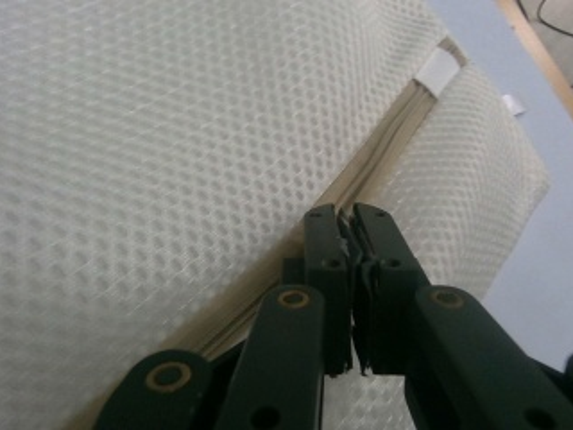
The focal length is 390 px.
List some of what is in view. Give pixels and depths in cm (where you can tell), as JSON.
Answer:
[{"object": "white tag", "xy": [441, 68]}, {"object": "zipper", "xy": [380, 156], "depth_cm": 11.4}]

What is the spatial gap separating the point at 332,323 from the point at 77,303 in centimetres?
4.9

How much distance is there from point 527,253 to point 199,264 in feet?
0.477

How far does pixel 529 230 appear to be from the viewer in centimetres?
16.8

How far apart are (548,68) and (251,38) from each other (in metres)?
0.233

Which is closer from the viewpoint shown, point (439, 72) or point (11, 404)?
point (11, 404)

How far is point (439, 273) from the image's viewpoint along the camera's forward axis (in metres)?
0.105

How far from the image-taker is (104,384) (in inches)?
3.05

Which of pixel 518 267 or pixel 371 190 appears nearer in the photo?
pixel 371 190

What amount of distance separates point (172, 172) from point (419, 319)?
61mm

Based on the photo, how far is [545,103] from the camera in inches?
7.71

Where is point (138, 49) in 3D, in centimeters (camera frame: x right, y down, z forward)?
(-3.9, -4.4, 10.4)

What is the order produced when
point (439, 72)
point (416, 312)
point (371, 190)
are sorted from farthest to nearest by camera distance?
point (439, 72), point (371, 190), point (416, 312)

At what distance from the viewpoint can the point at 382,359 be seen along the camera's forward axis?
75 millimetres

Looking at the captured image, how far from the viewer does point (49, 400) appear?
74mm

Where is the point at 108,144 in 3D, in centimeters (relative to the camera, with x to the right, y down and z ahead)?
(-3.9, -1.5, 8.7)

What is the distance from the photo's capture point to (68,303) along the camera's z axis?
7.7cm

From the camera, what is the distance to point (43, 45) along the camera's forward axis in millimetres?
100
